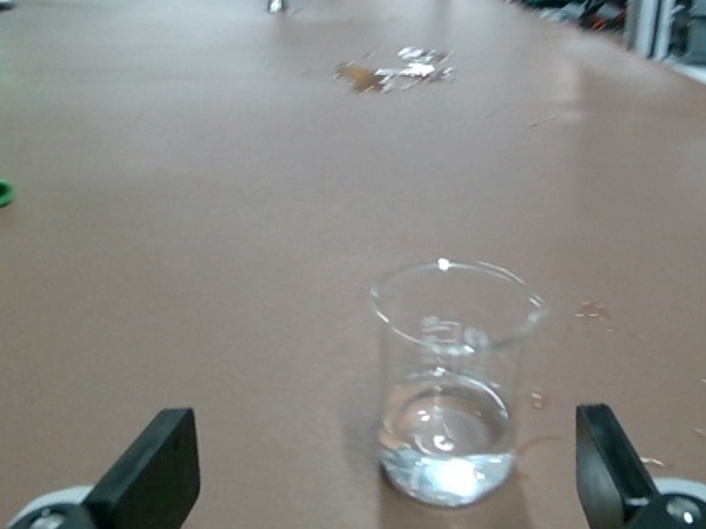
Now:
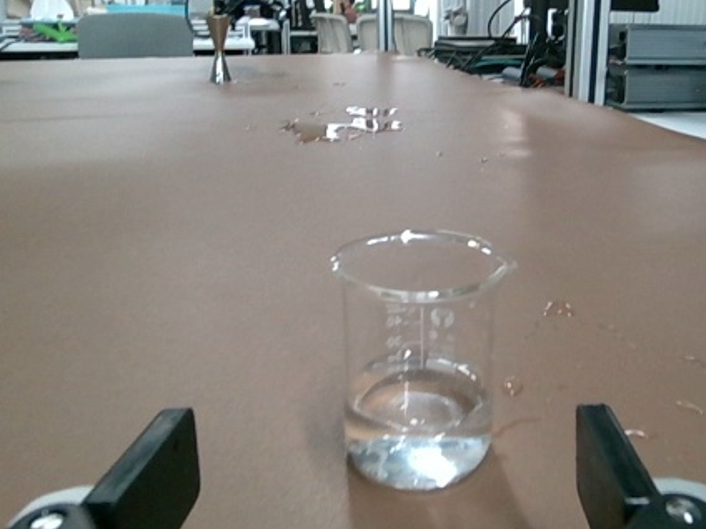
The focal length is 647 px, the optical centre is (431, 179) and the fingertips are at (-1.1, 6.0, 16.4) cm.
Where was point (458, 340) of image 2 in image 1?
[490, 362]
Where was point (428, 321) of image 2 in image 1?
[463, 341]
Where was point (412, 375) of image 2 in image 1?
[444, 389]
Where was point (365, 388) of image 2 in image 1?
[398, 402]
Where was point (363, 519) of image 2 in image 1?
out of view
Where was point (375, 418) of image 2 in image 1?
[406, 435]
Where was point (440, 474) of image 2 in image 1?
[465, 491]
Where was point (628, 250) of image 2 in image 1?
[669, 245]
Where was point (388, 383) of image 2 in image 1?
[421, 397]
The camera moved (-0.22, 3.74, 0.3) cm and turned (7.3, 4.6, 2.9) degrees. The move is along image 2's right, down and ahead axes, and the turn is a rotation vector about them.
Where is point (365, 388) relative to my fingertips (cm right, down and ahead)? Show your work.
Match in image 1: (398, 402)
Lens distortion: small
Without the rotation = (398, 402) rotated by (-7.3, -4.6, -2.9) degrees = (357, 504)
Disparity in y = 504 − 388 = 116 px
Pixels from centre = 504 − 179 = 325 px
Depth = (focal length × move down − pixels from centre × move ahead) ÷ disparity = (647 × 3.74 − 325 × 0.3) ÷ 116 = (2419.78 − 97.5) ÷ 116 = 2322.28 ÷ 116 = 20.0 cm
Right of the camera = (x − centre x) × depth ÷ focal length = (365 − 431) × 20.0 ÷ 647 = -2.0 cm
Down from the camera = (y − centre y) × depth ÷ focal length = (388 − 179) × 20.0 ÷ 647 = 6.5 cm
From the fingertips = (right, down, depth) − fingertips = (-2.0, 6.5, 20.0) − (-1.1, 6.0, 16.4) = (-0.9, 0.5, 3.6) cm
Between the fingers? no
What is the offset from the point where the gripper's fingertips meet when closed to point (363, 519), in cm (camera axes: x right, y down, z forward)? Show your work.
Match in image 1: out of view, so can't triangulate
Depth by eye ≈ 16.8 cm
Right of the camera = (x − centre x) × depth ÷ focal length = (363 − 431) × 16.8 ÷ 647 = -1.8 cm
Down from the camera = (y − centre y) × depth ÷ focal length = (519 − 179) × 16.8 ÷ 647 = 8.8 cm
From the fingertips = (right, down, depth) − fingertips = (-1.8, 8.8, 16.8) − (-1.1, 6.0, 16.4) = (-0.7, 2.8, 0.4) cm
Between the fingers? no
